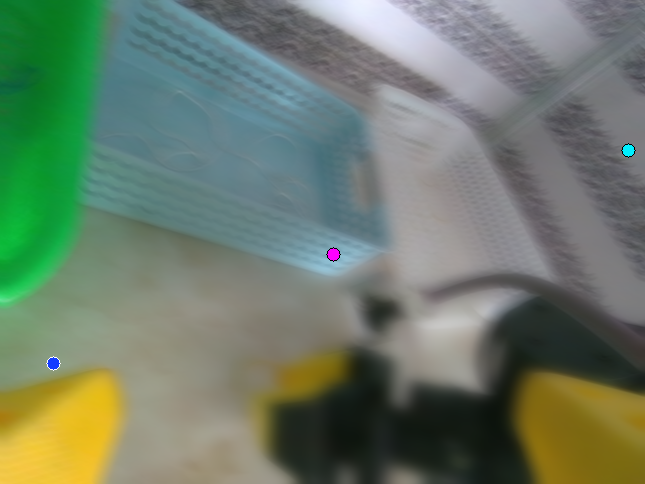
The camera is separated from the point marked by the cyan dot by 65.1 centimetres.
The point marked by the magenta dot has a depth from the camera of 39.9 centimetres.
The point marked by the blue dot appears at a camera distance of 25.6 centimetres.
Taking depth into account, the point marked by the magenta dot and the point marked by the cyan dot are 58.6 centimetres apart.
